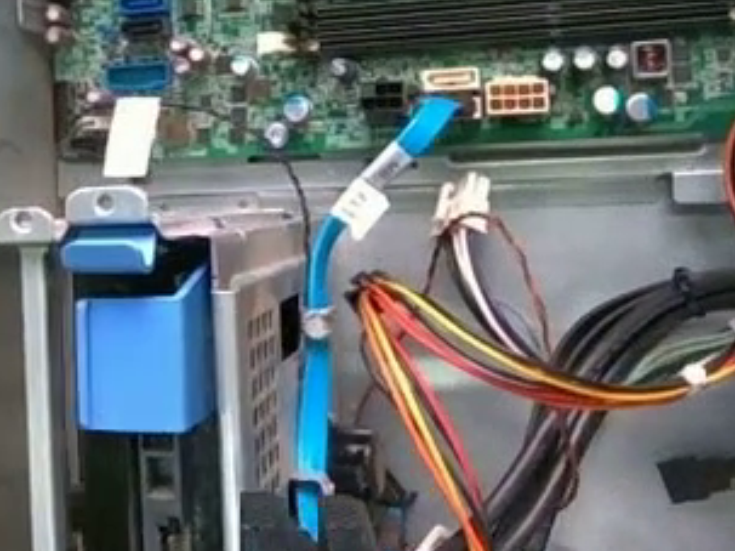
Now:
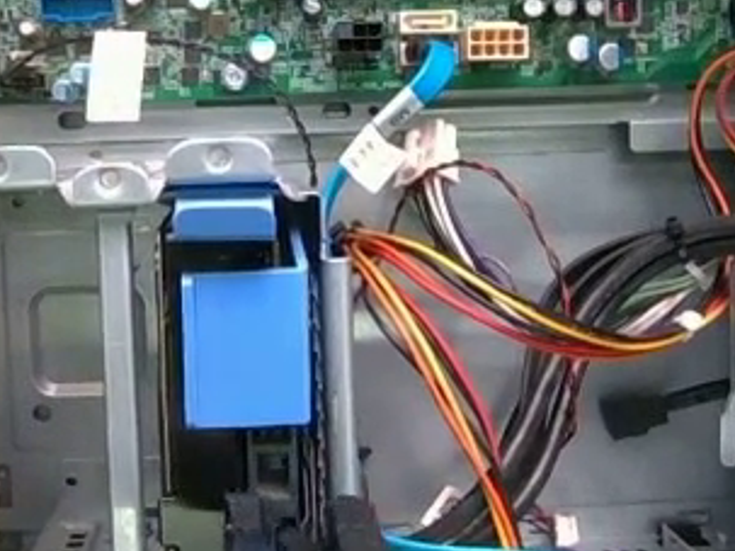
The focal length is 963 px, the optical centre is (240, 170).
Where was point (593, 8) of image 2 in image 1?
[615, 60]
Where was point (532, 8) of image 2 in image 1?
[551, 62]
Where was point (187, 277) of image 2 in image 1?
[82, 302]
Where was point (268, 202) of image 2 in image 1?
[149, 240]
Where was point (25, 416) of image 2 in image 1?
hidden
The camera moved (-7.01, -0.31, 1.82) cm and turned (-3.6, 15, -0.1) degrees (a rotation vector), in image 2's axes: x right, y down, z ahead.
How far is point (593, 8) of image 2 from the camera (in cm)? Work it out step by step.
Match in image 1: (615, 60)
Lens distortion: small
With the camera's turn undone = (615, 60) rotated by (3.6, -15, 0.1) degrees = (348, 7)
Shift in x = 348 - 593 = -245 px
Pixels from centre = 348 - 240 = 108 px
Depth = (focal length × move right - pixels from centre × move ahead) / shift = (963 × (-7.01) - 108 × 1.82) / (-245) = (-6750.63 - 196.56) / (-245) = -6947.19 / (-245) = 28.4 cm
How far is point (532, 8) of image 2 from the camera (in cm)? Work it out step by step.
Match in image 1: (551, 62)
Lens distortion: small
With the camera's turn undone = (551, 62) rotated by (3.6, -15, 0.1) degrees = (290, 7)
Shift in x = 290 - 532 = -242 px
Pixels from centre = 290 - 240 = 50 px
Depth = (focal length × move right - pixels from centre × move ahead) / shift = (963 × (-7.01) - 50 × 1.82) / (-242) = (-6750.63 - 91) / (-242) = -6841.63 / (-242) = 28.3 cm
